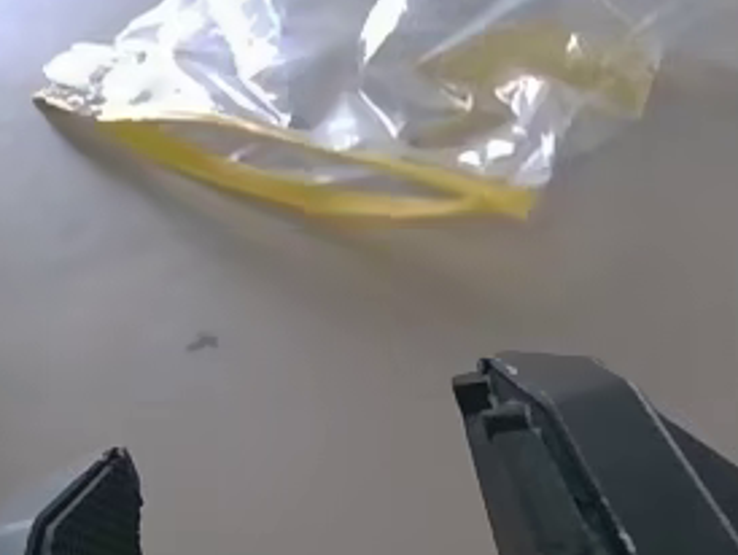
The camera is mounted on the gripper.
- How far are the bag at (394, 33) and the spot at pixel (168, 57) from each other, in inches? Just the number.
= 3.4
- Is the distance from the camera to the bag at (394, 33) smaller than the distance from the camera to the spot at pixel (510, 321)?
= No.
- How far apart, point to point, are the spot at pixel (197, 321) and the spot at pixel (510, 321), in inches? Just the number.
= 3.3
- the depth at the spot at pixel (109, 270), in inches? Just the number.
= 12.4
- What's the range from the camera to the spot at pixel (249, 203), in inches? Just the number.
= 13.0
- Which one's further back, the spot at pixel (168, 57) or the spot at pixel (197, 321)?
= spot at pixel (168, 57)
